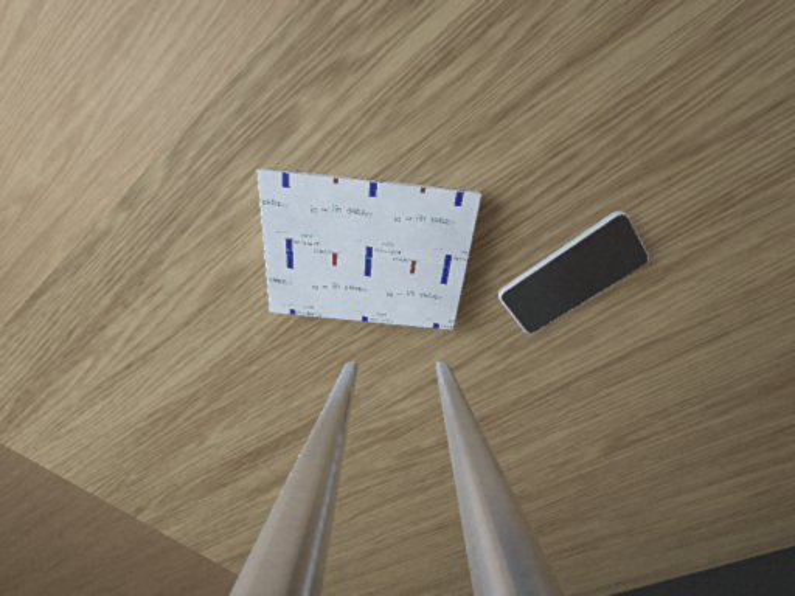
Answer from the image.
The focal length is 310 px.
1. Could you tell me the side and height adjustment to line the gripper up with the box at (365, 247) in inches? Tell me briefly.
You'd go 1.2 inches to the left and 0.1 inches up.
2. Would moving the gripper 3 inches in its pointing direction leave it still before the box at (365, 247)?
Yes.
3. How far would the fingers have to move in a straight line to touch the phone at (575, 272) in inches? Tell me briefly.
Looks like 10.9 inches.
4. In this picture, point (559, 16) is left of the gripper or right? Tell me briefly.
I'm going with right.
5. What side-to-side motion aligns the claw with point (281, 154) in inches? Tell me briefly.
My estimate is 4.3 inches to the left.
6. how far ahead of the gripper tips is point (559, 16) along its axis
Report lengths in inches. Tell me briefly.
Point (559, 16): 8.0 inches.
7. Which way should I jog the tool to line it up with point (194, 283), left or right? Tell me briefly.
Left.
